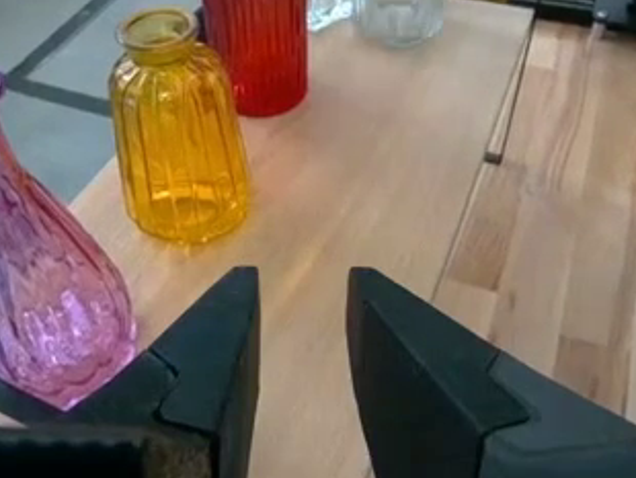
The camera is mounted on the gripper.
Suppose I rotate this shot 90° counterclockwise to make it portrait. Will the amber-yellow vase at (185, 173) sit higher or lower in the frame than the pink vase at (44, 292)?
higher
If each object's y is its pixel distance from the top edge of the image, which is nearer zero, the pink vase at (44, 292) or the amber-yellow vase at (185, 173)?
the amber-yellow vase
If the image were mirrored left-to-right, which side would the amber-yellow vase at (185, 173) be on relative to the pink vase at (44, 292), right or left?
left
